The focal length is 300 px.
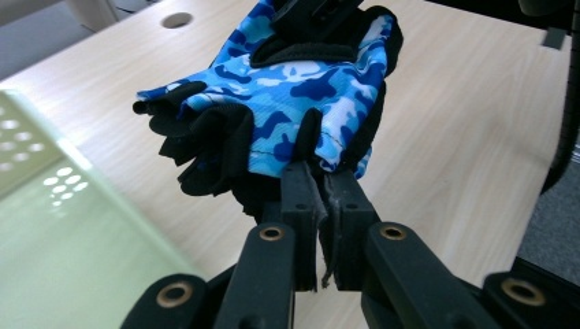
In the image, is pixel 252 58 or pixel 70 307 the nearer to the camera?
pixel 252 58

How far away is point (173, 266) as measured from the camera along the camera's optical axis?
0.747 ft

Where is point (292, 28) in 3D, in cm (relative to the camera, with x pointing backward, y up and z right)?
(-11.3, 5.2, 0.1)

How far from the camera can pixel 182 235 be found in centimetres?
24.3

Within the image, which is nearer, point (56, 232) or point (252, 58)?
point (252, 58)

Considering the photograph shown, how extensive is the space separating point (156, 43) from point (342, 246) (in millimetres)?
443

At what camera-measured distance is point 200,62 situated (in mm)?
383

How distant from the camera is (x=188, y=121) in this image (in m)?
0.09

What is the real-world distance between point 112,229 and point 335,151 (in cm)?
23.7

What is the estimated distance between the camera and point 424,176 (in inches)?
10.36

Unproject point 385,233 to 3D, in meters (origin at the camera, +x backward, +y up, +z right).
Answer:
(-0.065, -0.015, 0.021)

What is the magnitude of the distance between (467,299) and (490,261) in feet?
0.70

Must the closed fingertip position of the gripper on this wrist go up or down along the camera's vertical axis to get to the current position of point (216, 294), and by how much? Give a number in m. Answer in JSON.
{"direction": "down", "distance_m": 0.018}

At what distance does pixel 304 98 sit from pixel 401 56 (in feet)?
1.05

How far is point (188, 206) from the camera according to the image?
0.850 feet

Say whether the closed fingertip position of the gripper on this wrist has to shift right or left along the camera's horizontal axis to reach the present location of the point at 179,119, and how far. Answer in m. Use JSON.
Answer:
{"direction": "left", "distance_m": 0.045}

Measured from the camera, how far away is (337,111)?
90 millimetres

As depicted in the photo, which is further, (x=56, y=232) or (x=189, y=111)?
(x=56, y=232)

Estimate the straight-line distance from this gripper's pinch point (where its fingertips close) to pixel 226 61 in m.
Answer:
0.06

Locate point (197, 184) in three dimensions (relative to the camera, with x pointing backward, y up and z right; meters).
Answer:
(-0.099, -0.007, -0.031)

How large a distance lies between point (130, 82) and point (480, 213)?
1.313 ft

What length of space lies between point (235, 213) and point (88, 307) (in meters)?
0.12

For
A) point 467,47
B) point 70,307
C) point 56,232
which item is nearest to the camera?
point 70,307

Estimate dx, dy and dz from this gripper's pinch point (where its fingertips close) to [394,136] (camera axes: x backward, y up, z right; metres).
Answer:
(-0.178, 0.035, 0.093)

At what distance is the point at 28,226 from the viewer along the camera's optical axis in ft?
0.84

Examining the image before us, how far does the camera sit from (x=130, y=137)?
31.2cm

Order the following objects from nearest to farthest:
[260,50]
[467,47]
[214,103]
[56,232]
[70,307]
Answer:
[214,103] → [260,50] → [70,307] → [56,232] → [467,47]
